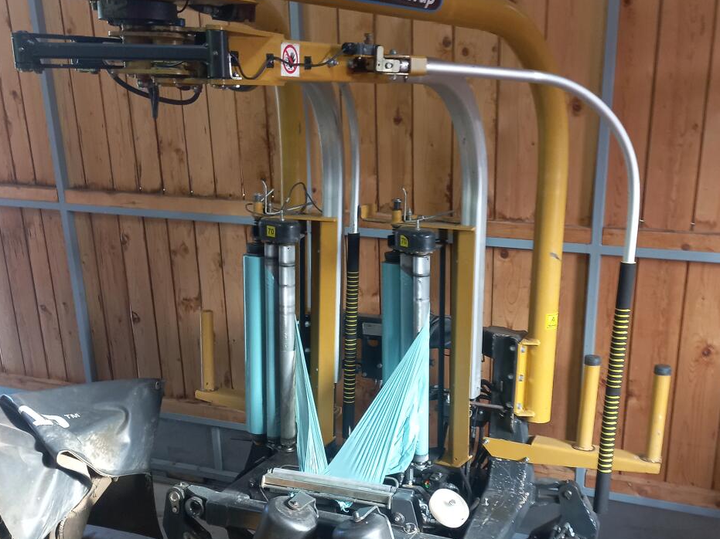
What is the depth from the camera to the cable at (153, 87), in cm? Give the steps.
Edge pixels: (108, 74), (202, 90)
Actual span parallel to the image plane ~ 21.6 cm
Span in pixels = sqrt((202 - 108)**2 + (90 - 74)**2) = 95 px
Focal length ~ 890 px
Distance = focal length * actual span / span in pixels = 890 * 21.6 / 95 = 202.4 cm
